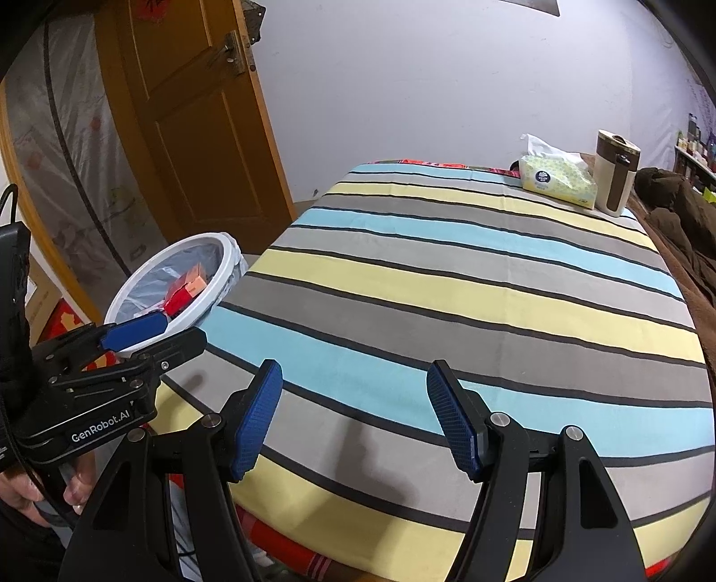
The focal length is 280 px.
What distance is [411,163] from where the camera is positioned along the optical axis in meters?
0.489

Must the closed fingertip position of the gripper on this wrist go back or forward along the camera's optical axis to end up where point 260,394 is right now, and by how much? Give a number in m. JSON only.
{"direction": "back", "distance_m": 0.040}

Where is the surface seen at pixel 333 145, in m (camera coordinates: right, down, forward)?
(-0.086, -0.737, 1.210)

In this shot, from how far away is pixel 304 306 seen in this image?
0.252 m

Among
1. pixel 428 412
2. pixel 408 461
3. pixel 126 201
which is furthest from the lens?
pixel 126 201

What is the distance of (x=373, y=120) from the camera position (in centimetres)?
109.7

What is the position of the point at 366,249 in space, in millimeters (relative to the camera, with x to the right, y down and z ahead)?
(16, -52, 300)

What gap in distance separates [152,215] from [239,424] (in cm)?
176.1

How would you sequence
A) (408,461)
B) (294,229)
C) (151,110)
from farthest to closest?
(151,110) → (294,229) → (408,461)

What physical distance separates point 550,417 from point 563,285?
0.142 meters

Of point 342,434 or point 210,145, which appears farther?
point 210,145

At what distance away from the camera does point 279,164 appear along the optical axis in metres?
0.882

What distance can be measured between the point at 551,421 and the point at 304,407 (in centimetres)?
17.3

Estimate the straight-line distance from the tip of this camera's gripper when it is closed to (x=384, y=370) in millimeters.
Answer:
69

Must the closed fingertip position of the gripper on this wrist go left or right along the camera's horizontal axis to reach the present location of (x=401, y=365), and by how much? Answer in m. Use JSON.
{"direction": "right", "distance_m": 0.035}

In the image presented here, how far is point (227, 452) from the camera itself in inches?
2.49

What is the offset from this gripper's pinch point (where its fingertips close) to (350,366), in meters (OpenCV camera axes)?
(-0.002, 0.015, 0.070)

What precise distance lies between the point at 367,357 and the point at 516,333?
0.399 ft

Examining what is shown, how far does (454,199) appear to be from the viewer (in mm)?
357

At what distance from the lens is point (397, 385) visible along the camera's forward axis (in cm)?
18.2

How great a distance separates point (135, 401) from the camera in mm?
86

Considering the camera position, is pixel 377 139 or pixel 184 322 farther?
pixel 377 139

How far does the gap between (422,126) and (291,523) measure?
1395 millimetres

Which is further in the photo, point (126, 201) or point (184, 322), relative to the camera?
point (126, 201)

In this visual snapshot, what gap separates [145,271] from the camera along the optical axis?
379 mm

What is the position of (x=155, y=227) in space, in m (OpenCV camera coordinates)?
(-1.188, -0.418, 1.325)

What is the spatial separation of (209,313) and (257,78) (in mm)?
841
